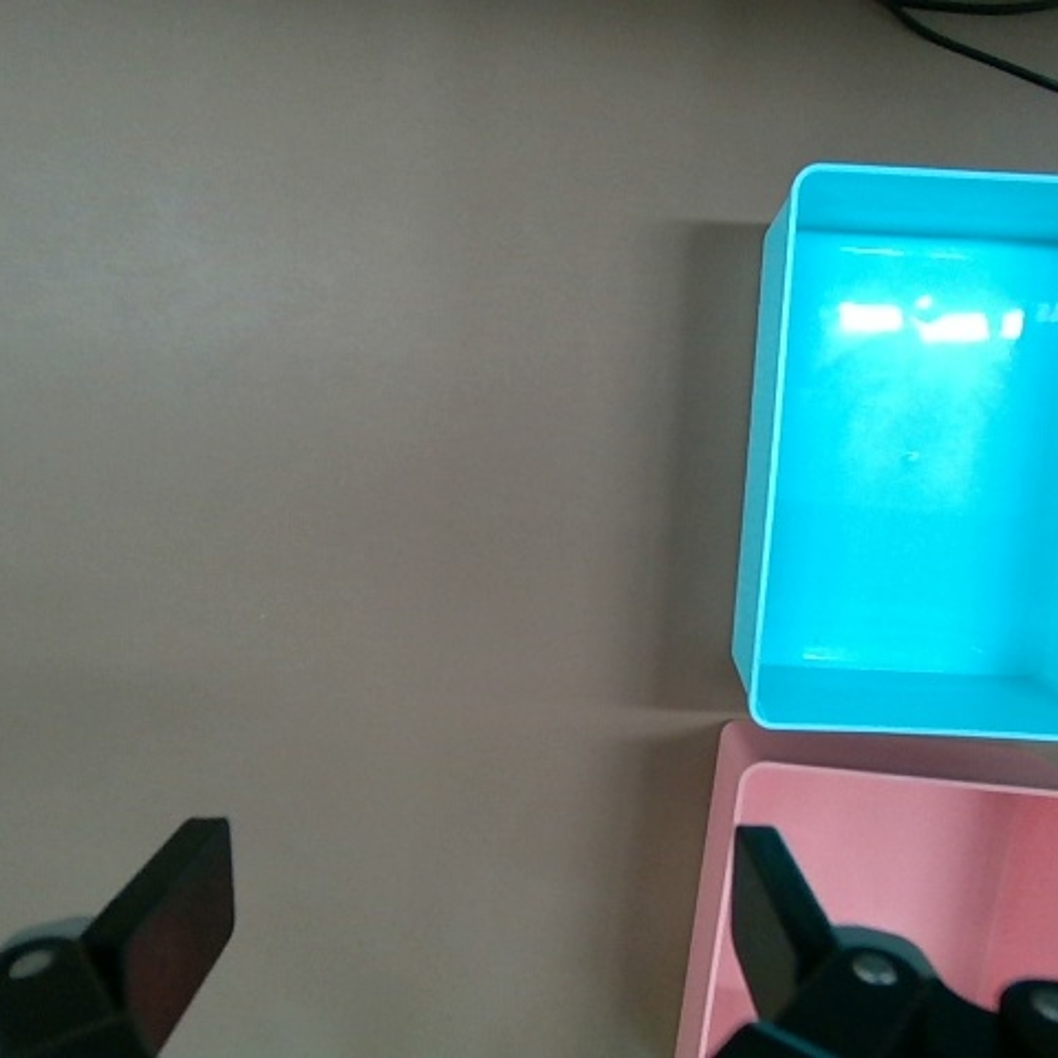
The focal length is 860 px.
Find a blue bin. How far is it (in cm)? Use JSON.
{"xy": [984, 347], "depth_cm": 57.1}
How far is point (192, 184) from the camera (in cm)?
56.4
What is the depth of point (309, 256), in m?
0.569
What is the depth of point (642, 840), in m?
0.620
